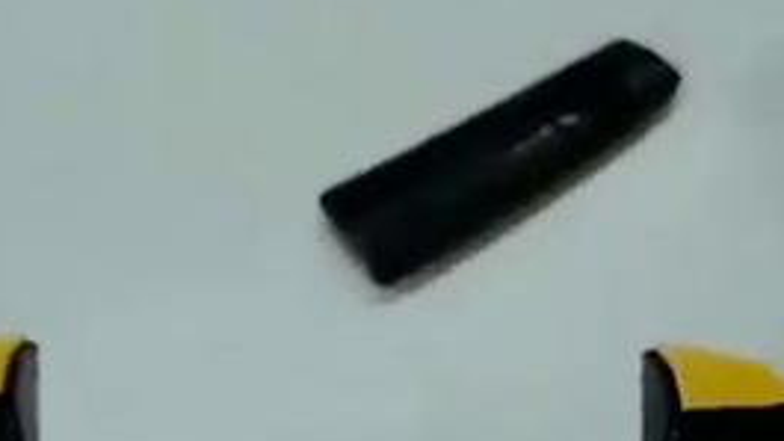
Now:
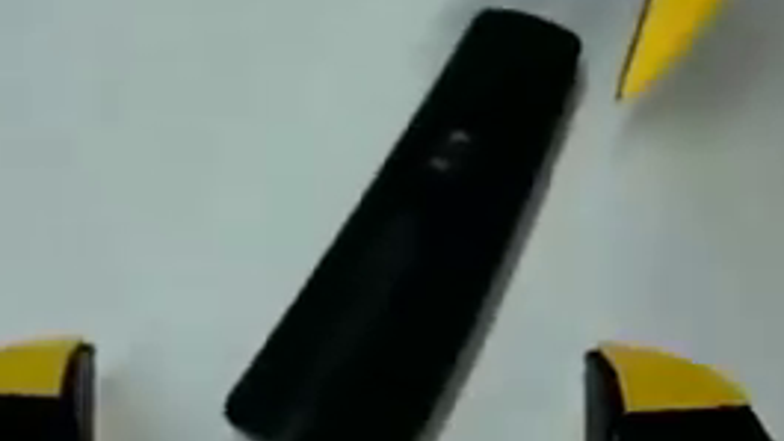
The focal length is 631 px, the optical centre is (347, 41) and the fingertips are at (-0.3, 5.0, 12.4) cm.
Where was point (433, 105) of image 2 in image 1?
[557, 86]
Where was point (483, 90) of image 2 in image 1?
[599, 88]
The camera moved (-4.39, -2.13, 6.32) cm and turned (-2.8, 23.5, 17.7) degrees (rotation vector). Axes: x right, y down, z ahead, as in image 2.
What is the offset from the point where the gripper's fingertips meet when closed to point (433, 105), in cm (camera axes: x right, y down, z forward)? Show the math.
Same point in image 1: (557, 86)
Lens distortion: small
Corrected for the turn = (557, 86) rotated by (2.8, -23.5, -17.7) degrees = (293, 30)
Parallax in x = 293 - 433 = -140 px
Pixels from centre = 293 - 347 = -54 px
Depth = (focal length * move right - pixels from centre * move ahead) / parallax = (631 * (-4.39) - (-54) * 6.32) / (-140) = (-2770.09 - (-341.28)) / (-140) = -2428.81 / (-140) = 17.3 cm
Right of the camera = (x - centre x) * depth / focal length = (433 - 347) * 17.3 / 631 = 2.4 cm
Down from the camera = (y - centre y) * depth / focal length = (105 - 41) * 17.3 / 631 = 1.8 cm
Offset = (right, down, depth) - fingertips = (2.4, 1.8, 17.3) - (-0.3, 5.0, 12.4) = (2.7, -3.2, 4.9) cm
Is that point where the fingertips would close? no
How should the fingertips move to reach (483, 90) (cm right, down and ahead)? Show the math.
Same point in image 1: (599, 88)
Lens distortion: too large to triangulate
Estimated depth ≈ 18.2 cm
Right of the camera = (x - centre x) * depth / focal length = (483 - 347) * 18.2 / 631 = 3.9 cm
Down from the camera = (y - centre y) * depth / focal length = (90 - 41) * 18.2 / 631 = 1.4 cm
Offset = (right, down, depth) - fingertips = (3.9, 1.4, 18.2) - (-0.3, 5.0, 12.4) = (4.2, -3.6, 5.8) cm
Is that point where the fingertips would close? no
